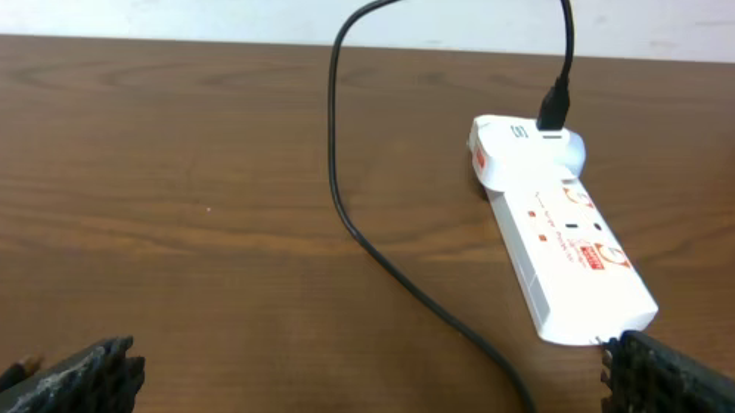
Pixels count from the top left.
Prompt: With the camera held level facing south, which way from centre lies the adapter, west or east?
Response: west

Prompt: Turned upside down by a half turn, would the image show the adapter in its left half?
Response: yes

